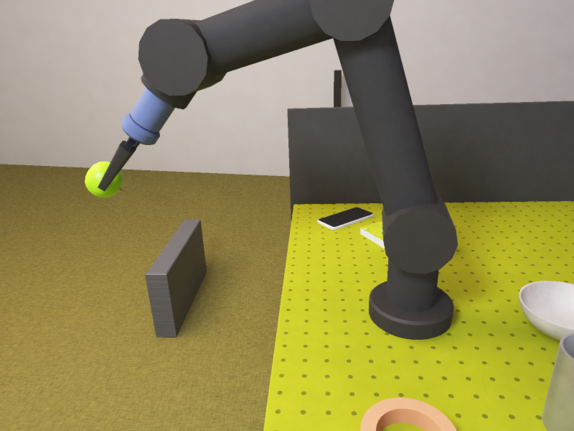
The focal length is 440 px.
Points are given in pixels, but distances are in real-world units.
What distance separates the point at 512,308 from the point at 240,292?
1580 mm

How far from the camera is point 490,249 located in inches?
38.51

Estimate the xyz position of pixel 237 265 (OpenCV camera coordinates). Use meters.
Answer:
(-0.274, 0.278, 2.461)

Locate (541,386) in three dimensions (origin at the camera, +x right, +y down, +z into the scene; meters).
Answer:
(0.348, 0.233, 0.603)

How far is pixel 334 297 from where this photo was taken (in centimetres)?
82.3

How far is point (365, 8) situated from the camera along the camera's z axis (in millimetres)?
544

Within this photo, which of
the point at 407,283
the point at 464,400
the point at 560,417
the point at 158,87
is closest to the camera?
the point at 560,417

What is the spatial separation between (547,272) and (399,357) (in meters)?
0.421

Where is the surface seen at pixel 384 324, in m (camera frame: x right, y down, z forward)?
(0.159, 0.176, 0.715)

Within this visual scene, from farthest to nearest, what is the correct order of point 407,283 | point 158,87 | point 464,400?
point 407,283
point 158,87
point 464,400

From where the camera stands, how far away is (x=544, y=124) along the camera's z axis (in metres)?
1.163

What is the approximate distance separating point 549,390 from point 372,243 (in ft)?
1.736

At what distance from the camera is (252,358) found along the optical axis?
5.735 feet

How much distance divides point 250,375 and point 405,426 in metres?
1.195

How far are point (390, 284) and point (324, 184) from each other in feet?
1.899

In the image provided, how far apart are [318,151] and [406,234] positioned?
2.045 ft

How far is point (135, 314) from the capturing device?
6.731ft

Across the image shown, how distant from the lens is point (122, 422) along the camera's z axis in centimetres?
147.8

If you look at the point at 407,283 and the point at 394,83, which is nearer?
the point at 394,83

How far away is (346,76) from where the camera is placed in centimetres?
61.6

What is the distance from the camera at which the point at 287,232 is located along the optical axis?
9.344ft

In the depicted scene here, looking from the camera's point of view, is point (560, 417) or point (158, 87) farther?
point (158, 87)
